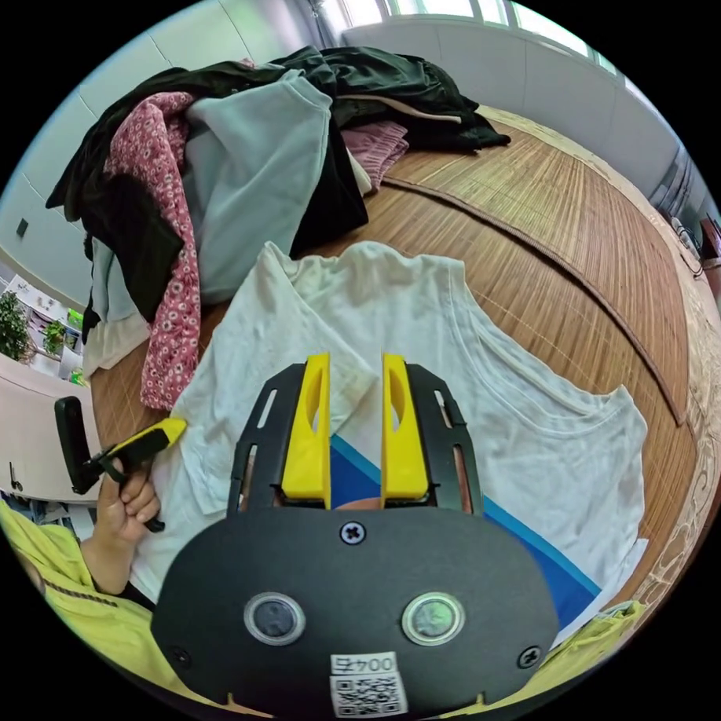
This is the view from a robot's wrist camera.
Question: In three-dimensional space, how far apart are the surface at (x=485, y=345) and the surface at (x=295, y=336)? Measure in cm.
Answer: 18.5 centimeters.

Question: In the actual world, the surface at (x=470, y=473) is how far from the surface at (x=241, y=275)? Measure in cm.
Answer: 28.8 centimeters.

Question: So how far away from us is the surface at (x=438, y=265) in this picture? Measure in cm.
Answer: 20.4 centimeters.

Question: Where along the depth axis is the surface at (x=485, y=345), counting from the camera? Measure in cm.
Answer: 18.2 centimeters.

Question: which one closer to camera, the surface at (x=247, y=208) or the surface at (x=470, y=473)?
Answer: The surface at (x=470, y=473).

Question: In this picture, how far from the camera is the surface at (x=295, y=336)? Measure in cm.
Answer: 21.7 centimeters.

